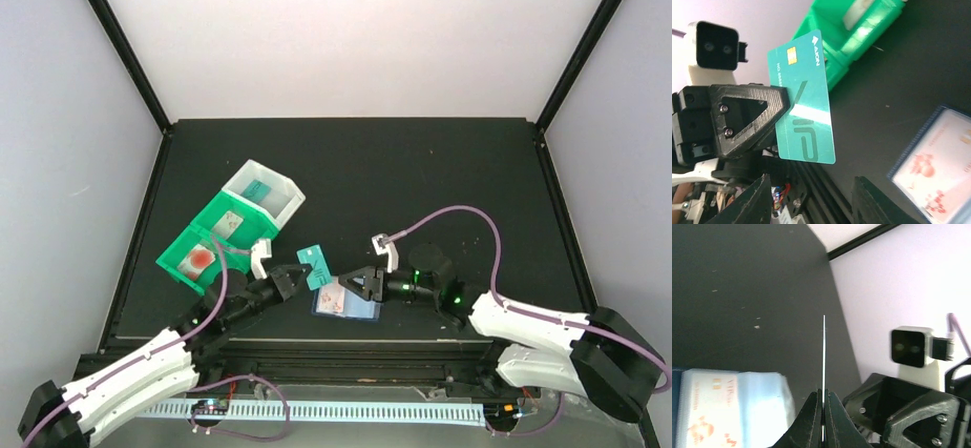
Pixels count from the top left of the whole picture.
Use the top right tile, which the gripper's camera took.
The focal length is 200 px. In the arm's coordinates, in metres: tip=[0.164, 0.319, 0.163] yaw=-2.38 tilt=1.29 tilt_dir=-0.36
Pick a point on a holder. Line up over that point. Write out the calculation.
Holder: pixel (940, 173)
Spot straight below the gripper: (962, 213)
Gap right in the picture ≈ -0.004 m
Gap up in the picture ≈ 0.035 m
Picture right, in the arm's axes = (cos(yaw), sin(yaw)) = (cos(-2.38), sin(-2.38)) = (-0.724, -0.690)
Picture up, in the arm's axes = (-sin(yaw), cos(yaw)) = (0.690, -0.724)
Move = gap right · picture right + gap up · picture up = -0.004 · (-0.724, -0.690) + 0.035 · (0.690, -0.724) = (0.027, -0.023) m
Target = tip + move = (0.164, 0.319) + (0.027, -0.023) = (0.191, 0.296) m
Length of the move = √(0.027² + (-0.023)²) = 0.035 m
Lined up before the move (within 0.02 m)? 0.035 ≥ 0.02, so no
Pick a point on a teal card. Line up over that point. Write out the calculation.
Teal card: pixel (800, 99)
Spot straight below the gripper: (962, 213)
Gap right in the picture ≈ -0.009 m
Gap up in the picture ≈ 0.058 m
Picture right, in the arm's axes = (cos(yaw), sin(yaw)) = (cos(-2.38), sin(-2.38)) = (-0.724, -0.690)
Picture up, in the arm's axes = (-sin(yaw), cos(yaw)) = (0.690, -0.724)
Move = gap right · picture right + gap up · picture up = -0.009 · (-0.724, -0.690) + 0.058 · (0.690, -0.724) = (0.047, -0.036) m
Target = tip + move = (0.164, 0.319) + (0.047, -0.036) = (0.211, 0.283) m
Length of the move = √(0.047² + (-0.036)²) = 0.059 m
Lined up before the move (within 0.02 m)? 0.059 ≥ 0.02, so no
